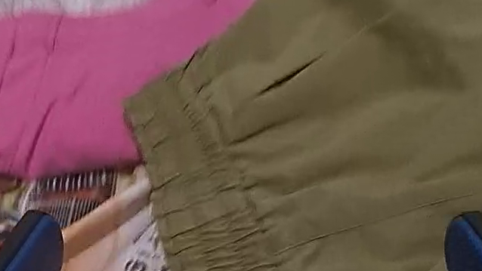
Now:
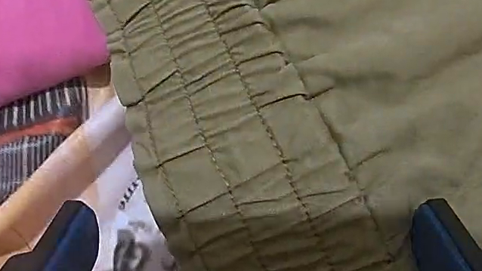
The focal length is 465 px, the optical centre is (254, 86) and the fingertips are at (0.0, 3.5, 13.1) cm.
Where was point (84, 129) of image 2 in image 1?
[118, 197]
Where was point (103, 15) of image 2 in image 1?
[141, 140]
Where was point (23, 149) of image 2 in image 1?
[71, 206]
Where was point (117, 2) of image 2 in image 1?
[150, 133]
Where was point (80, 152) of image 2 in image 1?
[113, 209]
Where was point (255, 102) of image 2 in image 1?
[217, 189]
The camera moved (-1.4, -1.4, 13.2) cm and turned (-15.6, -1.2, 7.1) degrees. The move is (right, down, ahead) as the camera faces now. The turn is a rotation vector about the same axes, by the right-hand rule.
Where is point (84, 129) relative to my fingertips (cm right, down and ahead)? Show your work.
Match in image 1: (118, 197)
Lens distortion: small
Without the rotation = (118, 197) rotated by (15.6, 1.2, -7.1) degrees = (139, 83)
Parallax in x = 139 - 84 = 55 px
Pixels from centre = 139 - 254 = -115 px
Depth = (focal length · move right - pixels from centre · move ahead) / parallax = (465 · (-1.4) - (-115) · 13.2) / 55 = (-651 - (-1518)) / 55 = 867 / 55 = 15.8 cm
Right of the camera ≈ -6.0 cm
Down from the camera ≈ 1.5 cm
Offset = (right, down, depth) - fingertips = (-6.0, 1.5, 15.8) - (0.0, 3.5, 13.1) = (-6.0, -2.0, 2.7) cm
Between the fingers? no
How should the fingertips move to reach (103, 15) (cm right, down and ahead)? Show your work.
Match in image 1: (141, 140)
Lens distortion: small
Without the rotation = (141, 140) rotated by (15.6, 1.2, -7.1) degrees = (151, 26)
Parallax in x = 151 - 103 = 48 px
Pixels from centre = 151 - 254 = -103 px
Depth = (focal length · move right - pixels from centre · move ahead) / parallax = (465 · (-1.4) - (-103) · 13.2) / 48 = (-651 - (-1359.6)) / 48 = 708.6 / 48 = 14.8 cm
Right of the camera ≈ -5.0 cm
Down from the camera ≈ -2.4 cm
Offset = (right, down, depth) - fingertips = (-5.0, -2.4, 14.8) - (0.0, 3.5, 13.1) = (-5.0, -5.9, 1.7) cm
Between the fingers? no
